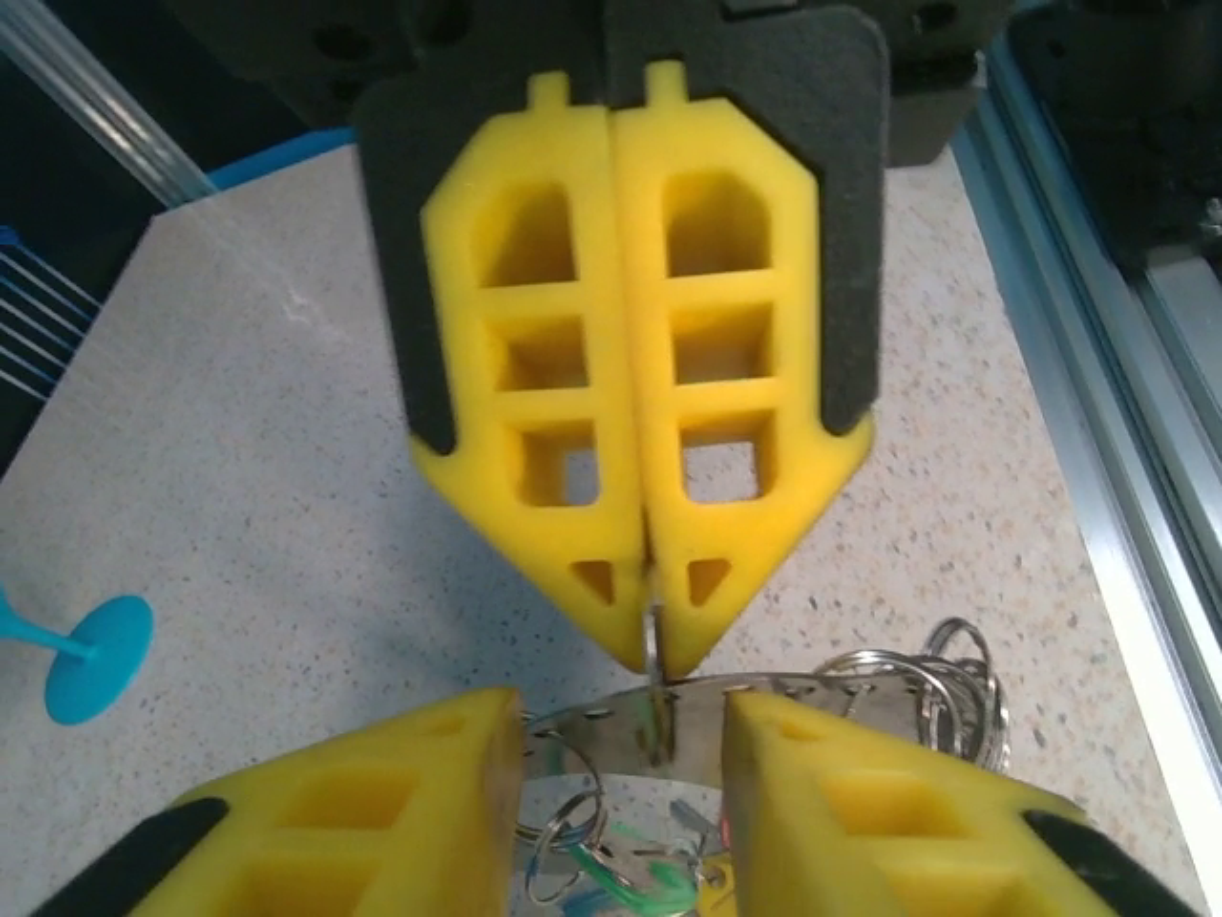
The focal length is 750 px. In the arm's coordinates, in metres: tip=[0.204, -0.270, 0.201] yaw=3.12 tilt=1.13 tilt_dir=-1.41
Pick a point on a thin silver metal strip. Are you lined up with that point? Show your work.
Thin silver metal strip: pixel (653, 660)
Going straight down, the gripper lands at: (636, 741)
Error right in the image: about 0.008 m
Error up in the image: about 0.004 m
Image right, in the arm's axes = (cos(yaw), sin(yaw)) = (cos(3.12), sin(3.12)) = (-1.000, 0.022)
Image up, in the arm's axes = (-sin(yaw), cos(yaw)) = (-0.022, -1.000)
Move = error right * image right + error up * image up = 0.008 * (-1.000, 0.022) + 0.004 * (-0.022, -1.000) = (-0.008, -0.004) m
Target = tip + move = (0.204, -0.270) + (-0.008, -0.004) = (0.196, -0.274) m
Length of the move = sqrt((-0.008)^2 + (-0.004)^2) = 0.009 m
Lined up (within 0.02 m)? 0.009 < 0.02, so yes
